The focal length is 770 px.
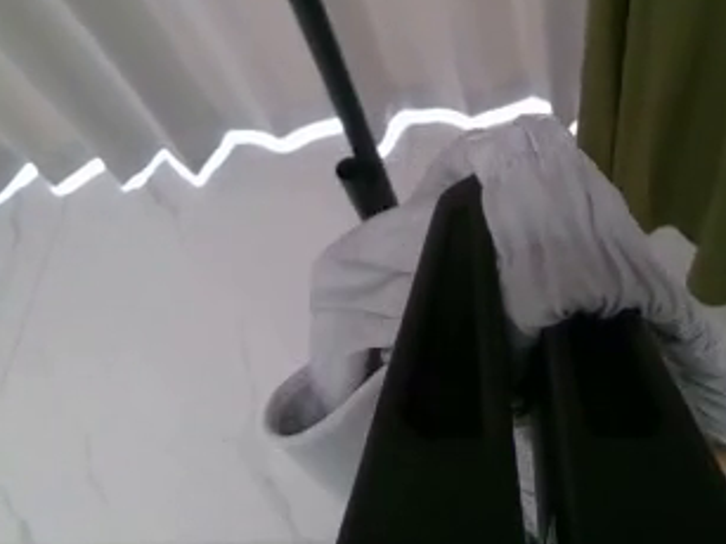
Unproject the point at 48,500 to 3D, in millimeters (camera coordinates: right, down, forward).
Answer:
(-557, 406, 1441)

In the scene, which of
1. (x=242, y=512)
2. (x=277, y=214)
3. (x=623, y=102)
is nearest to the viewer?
(x=623, y=102)

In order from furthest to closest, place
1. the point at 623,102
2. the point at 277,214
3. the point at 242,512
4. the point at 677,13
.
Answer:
the point at 277,214 → the point at 242,512 → the point at 623,102 → the point at 677,13

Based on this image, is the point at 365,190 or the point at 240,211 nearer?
the point at 365,190

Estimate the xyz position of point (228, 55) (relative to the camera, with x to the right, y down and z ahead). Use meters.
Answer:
(-0.258, -0.420, 1.481)

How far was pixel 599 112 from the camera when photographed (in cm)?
76.4

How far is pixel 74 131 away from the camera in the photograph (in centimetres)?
167.7

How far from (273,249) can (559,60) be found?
0.682m

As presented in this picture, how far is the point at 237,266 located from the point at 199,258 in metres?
0.092

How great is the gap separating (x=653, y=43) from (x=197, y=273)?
1153 millimetres

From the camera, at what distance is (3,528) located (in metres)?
1.440

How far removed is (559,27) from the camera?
4.377ft

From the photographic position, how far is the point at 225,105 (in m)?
1.618

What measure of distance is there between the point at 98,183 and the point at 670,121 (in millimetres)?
1441

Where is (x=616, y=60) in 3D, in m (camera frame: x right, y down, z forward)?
(0.242, -0.201, 0.696)

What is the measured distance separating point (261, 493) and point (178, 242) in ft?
1.908

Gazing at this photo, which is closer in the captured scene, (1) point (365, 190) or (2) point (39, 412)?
(1) point (365, 190)

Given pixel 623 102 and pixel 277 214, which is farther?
pixel 277 214

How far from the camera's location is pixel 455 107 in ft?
5.183

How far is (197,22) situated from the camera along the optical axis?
1406mm

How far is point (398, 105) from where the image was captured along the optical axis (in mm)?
1591

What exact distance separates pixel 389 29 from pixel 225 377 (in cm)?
71.7

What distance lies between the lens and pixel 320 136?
1.666 m
